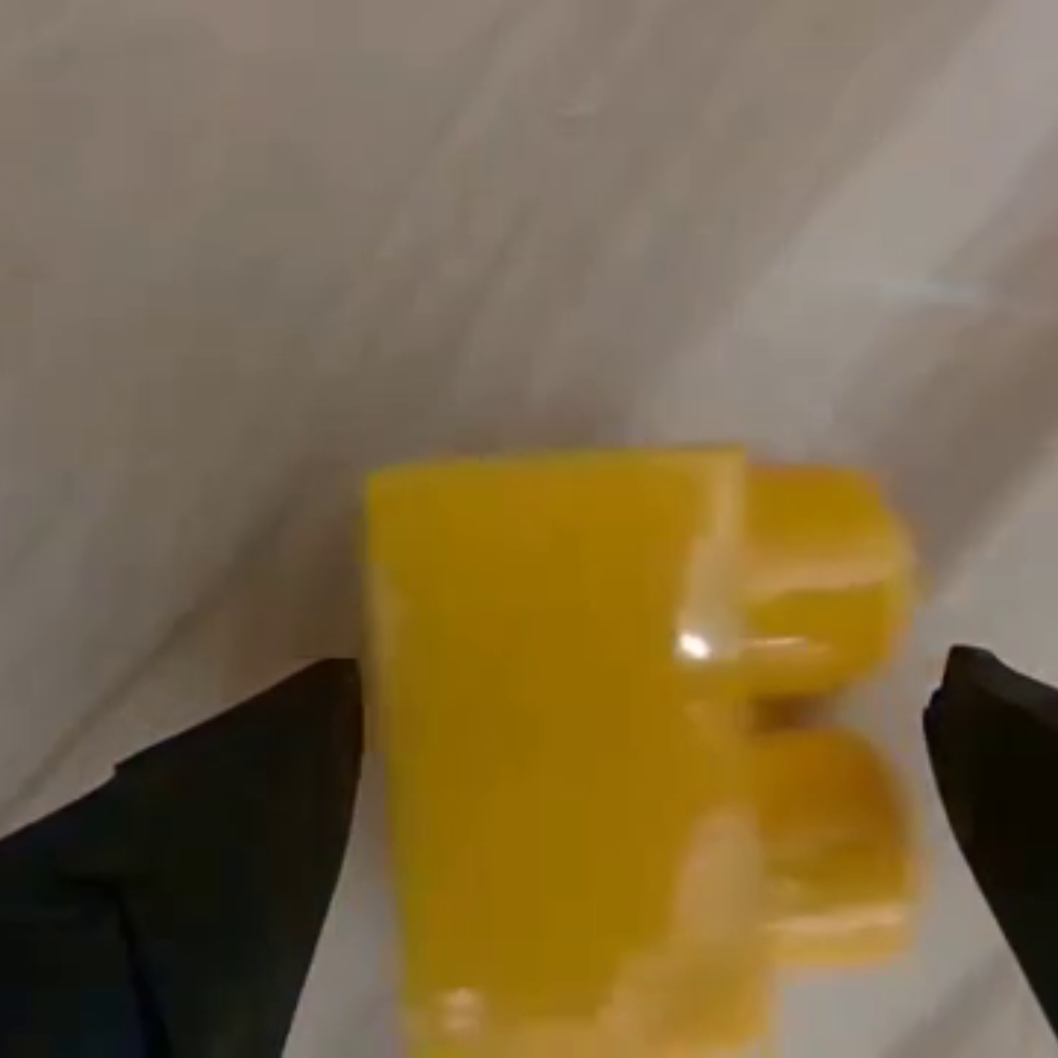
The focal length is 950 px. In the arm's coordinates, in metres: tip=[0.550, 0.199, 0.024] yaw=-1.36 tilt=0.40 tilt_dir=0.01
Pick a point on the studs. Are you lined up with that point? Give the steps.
Studs: pixel (830, 601)
Going straight down, the gripper lands at: (644, 695)
Error right in the image ≈ 0.019 m
Error up in the image ≈ 0.011 m
Image right, in the arm's axes = (cos(yaw), sin(yaw)) = (cos(-1.36), sin(-1.36)) = (0.209, -0.978)
Image up, in the arm's axes = (-sin(yaw), cos(yaw)) = (0.978, 0.209)
Move = error right × image right + error up × image up = 0.019 × (0.209, -0.978) + 0.011 × (0.978, 0.209) = (0.015, -0.016) m
New position = tip + move = (0.550, 0.199) + (0.015, -0.016) = (0.565, 0.183) m
Distance to move = √(0.015² + (-0.016)²) = 0.022 m
Lined up (within 0.02 m)? 0.022 ≥ 0.02, so no
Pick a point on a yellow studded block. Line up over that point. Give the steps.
Yellow studded block: pixel (609, 747)
Going straight down, the gripper lands at: (644, 695)
Error right in the image ≈ -0.006 m
Error up in the image ≈ -0.003 m
Image right, in the arm's axes = (cos(yaw), sin(yaw)) = (cos(-1.36), sin(-1.36)) = (0.209, -0.978)
Image up, in the arm's axes = (-sin(yaw), cos(yaw)) = (0.978, 0.209)
Move = error right × image right + error up × image up = -0.006 × (0.209, -0.978) + (-0.003) × (0.978, 0.209) = (-0.004, 0.005) m
New position = tip + move = (0.550, 0.199) + (-0.004, 0.005) = (0.546, 0.204) m
Distance to move = √((-0.004)² + 0.005²) = 0.006 m
Already lined up (within 0.02 m)? 0.006 < 0.02, so yes
